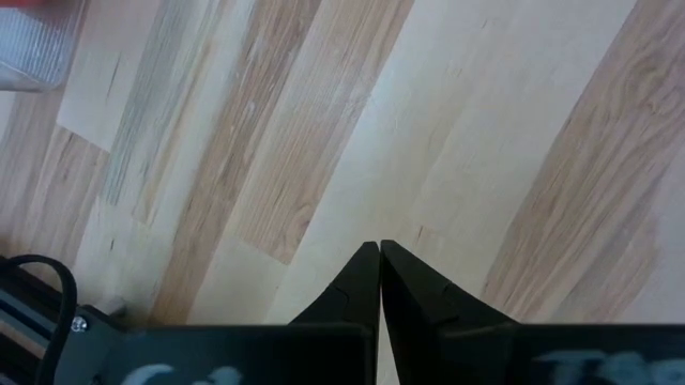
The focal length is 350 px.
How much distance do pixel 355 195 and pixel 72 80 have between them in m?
0.190

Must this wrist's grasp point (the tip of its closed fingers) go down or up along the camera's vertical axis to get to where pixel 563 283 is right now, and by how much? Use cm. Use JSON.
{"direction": "down", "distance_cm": 2.3}

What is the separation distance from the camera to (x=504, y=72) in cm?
16.0

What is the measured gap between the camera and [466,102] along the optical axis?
0.165 m

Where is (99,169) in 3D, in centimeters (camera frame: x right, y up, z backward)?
(-15.4, 1.7, -21.5)

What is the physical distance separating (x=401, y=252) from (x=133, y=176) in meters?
0.187

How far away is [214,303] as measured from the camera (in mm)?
208

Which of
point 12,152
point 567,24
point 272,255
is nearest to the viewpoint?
point 567,24

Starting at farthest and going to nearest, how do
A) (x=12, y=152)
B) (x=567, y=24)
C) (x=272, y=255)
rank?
(x=12, y=152) → (x=272, y=255) → (x=567, y=24)

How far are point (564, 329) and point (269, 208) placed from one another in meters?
0.171

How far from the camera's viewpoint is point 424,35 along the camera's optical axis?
6.54 inches

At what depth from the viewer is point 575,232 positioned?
162 millimetres

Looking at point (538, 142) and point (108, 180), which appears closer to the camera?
point (538, 142)

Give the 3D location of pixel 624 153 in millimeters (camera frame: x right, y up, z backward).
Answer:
(125, 19, -154)

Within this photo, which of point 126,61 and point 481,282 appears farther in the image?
point 126,61

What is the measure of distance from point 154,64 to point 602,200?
0.244m

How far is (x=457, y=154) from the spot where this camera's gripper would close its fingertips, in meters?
0.084

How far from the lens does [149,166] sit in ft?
0.678

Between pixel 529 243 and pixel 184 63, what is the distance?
20.6 centimetres

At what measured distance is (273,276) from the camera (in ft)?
0.648

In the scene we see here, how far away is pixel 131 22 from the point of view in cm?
19.8

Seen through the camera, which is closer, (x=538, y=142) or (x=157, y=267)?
(x=538, y=142)

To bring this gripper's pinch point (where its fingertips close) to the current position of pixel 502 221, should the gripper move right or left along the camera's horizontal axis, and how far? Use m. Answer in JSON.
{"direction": "right", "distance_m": 0.066}

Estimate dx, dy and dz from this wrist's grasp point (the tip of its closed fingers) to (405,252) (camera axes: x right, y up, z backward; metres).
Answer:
(0.006, 0.004, 0.015)

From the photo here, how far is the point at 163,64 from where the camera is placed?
197mm

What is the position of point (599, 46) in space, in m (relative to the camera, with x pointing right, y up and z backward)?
(0.112, 0.066, -0.151)

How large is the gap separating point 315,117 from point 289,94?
0.019m
